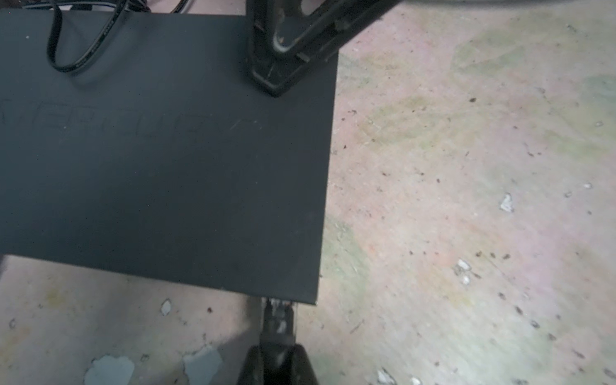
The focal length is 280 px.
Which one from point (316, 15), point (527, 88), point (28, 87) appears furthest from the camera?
point (527, 88)

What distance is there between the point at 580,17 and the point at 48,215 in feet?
0.791

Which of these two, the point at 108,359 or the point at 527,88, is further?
the point at 527,88

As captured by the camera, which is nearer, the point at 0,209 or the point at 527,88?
the point at 0,209

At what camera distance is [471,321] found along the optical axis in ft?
0.344

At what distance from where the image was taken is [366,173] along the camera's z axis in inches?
4.75

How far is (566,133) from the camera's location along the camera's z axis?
0.129 m

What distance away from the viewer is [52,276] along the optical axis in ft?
0.335

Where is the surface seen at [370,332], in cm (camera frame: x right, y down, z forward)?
(2.1, 4.6, 10.2)

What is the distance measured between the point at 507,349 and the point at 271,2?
13.4cm

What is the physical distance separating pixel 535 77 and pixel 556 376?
0.364ft

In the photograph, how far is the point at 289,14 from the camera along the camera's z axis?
9.6 cm

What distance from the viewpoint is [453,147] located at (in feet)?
0.412

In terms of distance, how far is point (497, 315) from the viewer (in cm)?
10.6

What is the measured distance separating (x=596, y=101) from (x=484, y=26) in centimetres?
5.4

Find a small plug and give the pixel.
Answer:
(277, 318)

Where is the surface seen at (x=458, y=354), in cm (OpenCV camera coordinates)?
(5.0, 5.2, 10.1)

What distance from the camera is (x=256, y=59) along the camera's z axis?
0.104 metres
